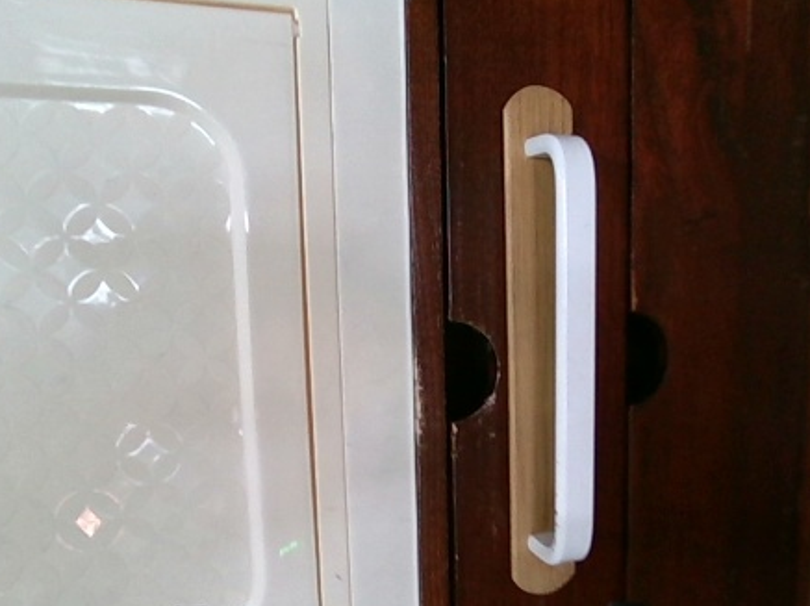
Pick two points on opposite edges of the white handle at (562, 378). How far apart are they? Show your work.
Physical size ≈ 16.0 cm
Opposite edges: (560, 135), (564, 562)
Apparent size = √((564 - 560)² + (562 - 135)²) = 427 px
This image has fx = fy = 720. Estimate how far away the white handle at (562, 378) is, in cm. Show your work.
Distance = focal length × physical size / apparent size = 720 × 16.0 / 427 = 27.0 cm
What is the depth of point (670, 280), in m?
0.310
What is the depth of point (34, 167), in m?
0.231
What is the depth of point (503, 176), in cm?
28.0
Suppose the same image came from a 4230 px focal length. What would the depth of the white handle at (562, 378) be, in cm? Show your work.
Distance = focal length × physical size / apparent size = 4230 × 16.0 / 427 = 158.5 cm
